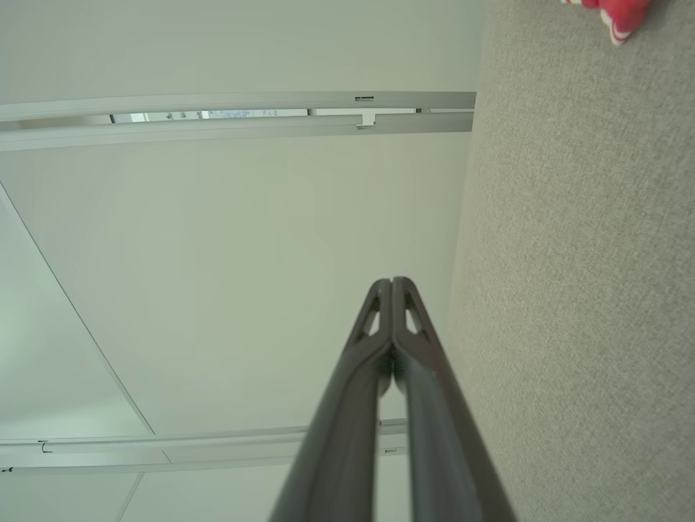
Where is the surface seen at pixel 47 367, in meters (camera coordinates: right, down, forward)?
(-0.867, 0.307, 1.081)

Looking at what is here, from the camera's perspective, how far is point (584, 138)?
0.609 ft

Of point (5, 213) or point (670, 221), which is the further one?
point (5, 213)

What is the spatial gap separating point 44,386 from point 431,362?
1.450 metres

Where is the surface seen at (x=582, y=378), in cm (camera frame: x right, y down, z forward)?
(14.0, 7.1, 20.0)

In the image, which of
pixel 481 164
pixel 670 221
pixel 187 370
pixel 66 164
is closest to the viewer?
pixel 670 221

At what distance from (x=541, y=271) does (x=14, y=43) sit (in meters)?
0.908

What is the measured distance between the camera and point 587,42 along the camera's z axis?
7.01 inches

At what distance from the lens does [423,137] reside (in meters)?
0.722

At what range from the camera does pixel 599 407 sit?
7.37 inches

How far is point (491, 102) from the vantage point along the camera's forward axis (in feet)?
1.067

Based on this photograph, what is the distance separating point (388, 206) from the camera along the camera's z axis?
2.643 ft

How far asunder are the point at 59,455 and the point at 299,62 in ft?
5.202

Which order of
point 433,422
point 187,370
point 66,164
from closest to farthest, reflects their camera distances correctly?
point 433,422
point 66,164
point 187,370

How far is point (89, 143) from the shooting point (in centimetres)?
72.6

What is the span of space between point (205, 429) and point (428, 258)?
3.205 ft

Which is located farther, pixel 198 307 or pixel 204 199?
pixel 198 307

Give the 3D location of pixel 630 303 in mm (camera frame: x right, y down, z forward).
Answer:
(137, 21, 160)

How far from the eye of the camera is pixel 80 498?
1.257 m

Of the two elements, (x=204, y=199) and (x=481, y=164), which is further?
(x=204, y=199)

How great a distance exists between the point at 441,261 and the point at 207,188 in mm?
565

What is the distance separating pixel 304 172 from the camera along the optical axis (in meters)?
0.765

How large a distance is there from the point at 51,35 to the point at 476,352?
855 mm
